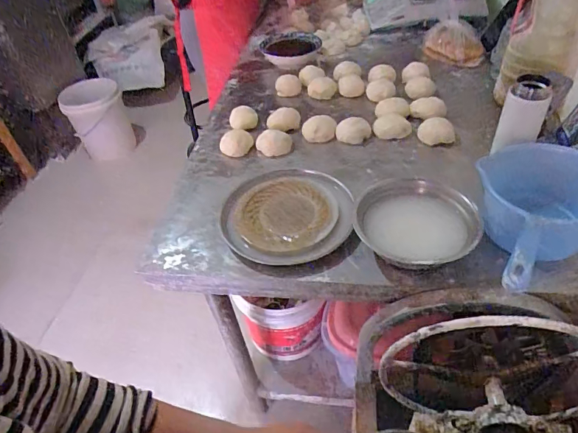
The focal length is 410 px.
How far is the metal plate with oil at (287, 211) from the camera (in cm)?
75.2
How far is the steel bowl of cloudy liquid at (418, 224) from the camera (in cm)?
69.6
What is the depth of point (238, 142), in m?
0.901
